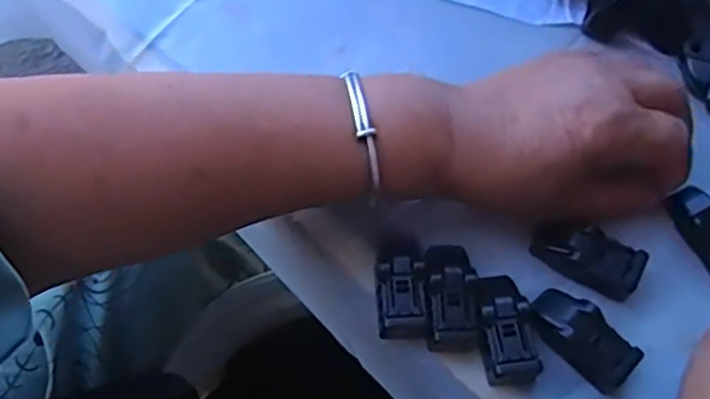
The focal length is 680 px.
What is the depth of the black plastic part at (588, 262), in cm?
32.3
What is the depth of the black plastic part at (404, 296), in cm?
31.8
